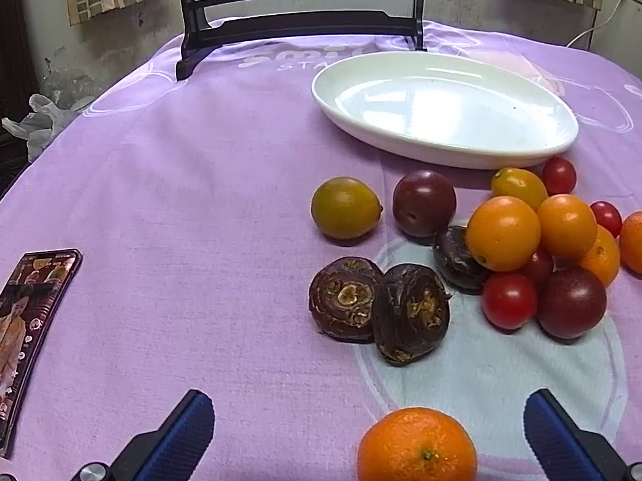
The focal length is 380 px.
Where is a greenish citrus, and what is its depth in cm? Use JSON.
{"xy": [346, 206], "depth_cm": 21.7}
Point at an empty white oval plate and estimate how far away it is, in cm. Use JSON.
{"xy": [445, 111], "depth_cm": 34.5}
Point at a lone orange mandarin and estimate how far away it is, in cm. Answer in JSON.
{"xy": [416, 463], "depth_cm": 12.0}
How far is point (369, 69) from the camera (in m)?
0.380
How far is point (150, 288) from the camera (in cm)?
20.8
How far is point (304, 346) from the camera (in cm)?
18.9
